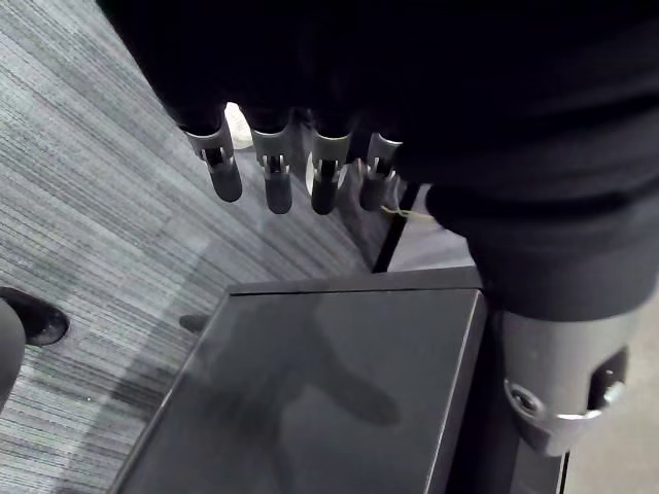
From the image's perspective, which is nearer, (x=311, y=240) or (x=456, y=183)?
(x=456, y=183)

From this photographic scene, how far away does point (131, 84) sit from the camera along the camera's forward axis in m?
0.56

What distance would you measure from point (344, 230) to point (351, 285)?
2.083 feet

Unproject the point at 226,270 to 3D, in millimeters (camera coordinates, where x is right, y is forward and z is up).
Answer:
(-237, 654, -29)

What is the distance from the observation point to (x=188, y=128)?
108mm

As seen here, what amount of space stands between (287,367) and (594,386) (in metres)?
0.20

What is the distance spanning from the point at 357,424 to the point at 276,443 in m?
0.07

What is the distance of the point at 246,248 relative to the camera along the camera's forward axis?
685 millimetres

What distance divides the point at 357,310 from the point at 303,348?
57 mm

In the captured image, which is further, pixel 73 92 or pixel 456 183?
pixel 73 92

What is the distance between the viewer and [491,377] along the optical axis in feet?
0.44

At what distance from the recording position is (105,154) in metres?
0.53

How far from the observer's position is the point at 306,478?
174mm

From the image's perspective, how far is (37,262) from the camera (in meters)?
0.47

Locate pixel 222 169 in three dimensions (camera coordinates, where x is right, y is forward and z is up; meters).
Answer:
(-0.054, 0.144, 0.040)

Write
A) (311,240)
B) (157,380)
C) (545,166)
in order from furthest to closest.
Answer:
(311,240), (157,380), (545,166)

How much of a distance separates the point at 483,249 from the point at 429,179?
1.8cm

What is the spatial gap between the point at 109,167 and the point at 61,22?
24.7 cm

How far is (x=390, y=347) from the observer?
0.594 ft

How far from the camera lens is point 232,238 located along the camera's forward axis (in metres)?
0.67

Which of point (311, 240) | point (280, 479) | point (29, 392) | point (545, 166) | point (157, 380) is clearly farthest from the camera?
point (311, 240)

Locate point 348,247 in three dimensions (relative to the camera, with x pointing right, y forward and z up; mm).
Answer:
(29, 877, 25)

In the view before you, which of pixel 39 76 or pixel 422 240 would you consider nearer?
pixel 39 76
